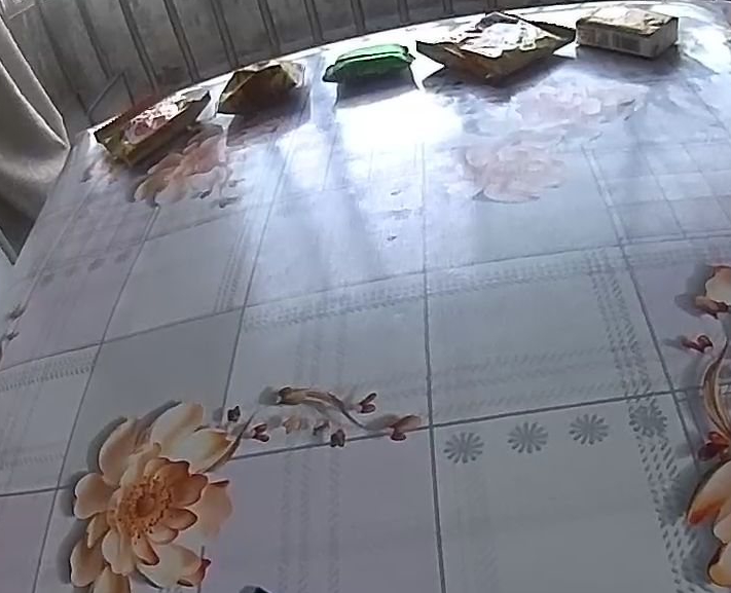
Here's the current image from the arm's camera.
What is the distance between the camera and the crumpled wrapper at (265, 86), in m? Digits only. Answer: 0.521
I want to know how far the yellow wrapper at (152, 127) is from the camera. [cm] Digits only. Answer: 54.0
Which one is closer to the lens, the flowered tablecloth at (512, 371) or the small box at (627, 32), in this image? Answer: flowered tablecloth
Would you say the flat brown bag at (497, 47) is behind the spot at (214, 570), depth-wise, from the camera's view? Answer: Yes.
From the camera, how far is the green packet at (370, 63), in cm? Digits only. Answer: 50.9
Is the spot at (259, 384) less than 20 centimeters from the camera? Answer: No.
